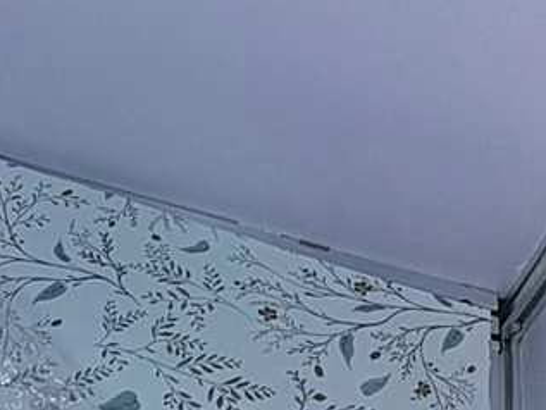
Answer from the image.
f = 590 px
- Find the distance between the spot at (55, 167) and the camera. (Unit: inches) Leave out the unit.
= 22.8
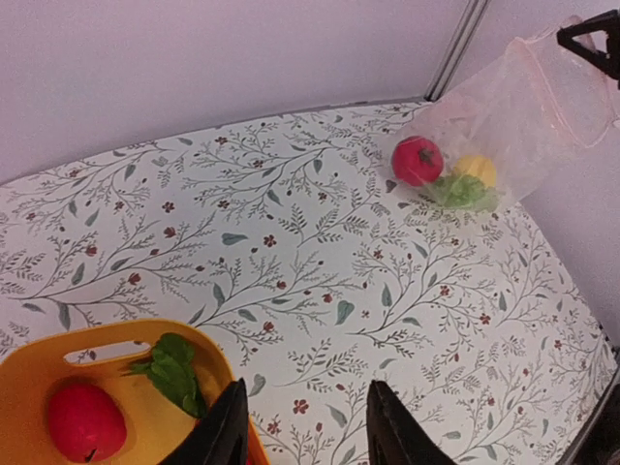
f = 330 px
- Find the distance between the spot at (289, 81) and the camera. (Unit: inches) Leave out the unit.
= 20.9
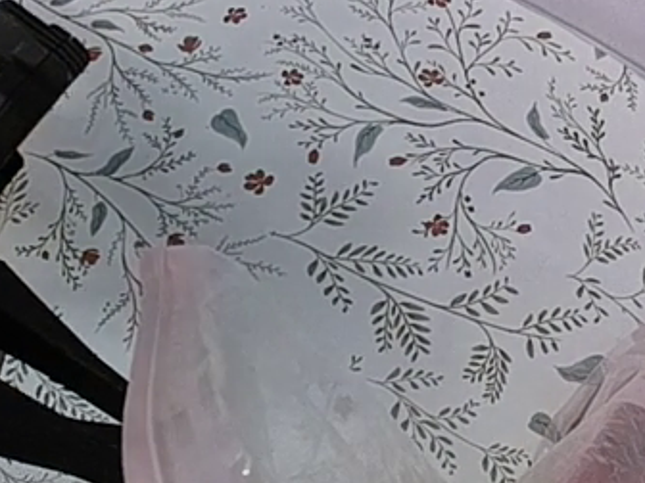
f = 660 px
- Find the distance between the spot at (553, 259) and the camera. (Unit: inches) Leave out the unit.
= 14.0
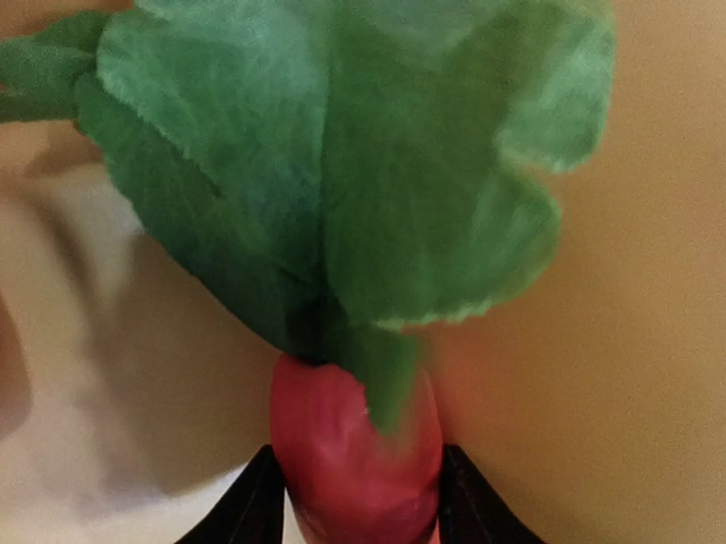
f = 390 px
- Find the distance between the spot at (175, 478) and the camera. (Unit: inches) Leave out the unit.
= 3.6
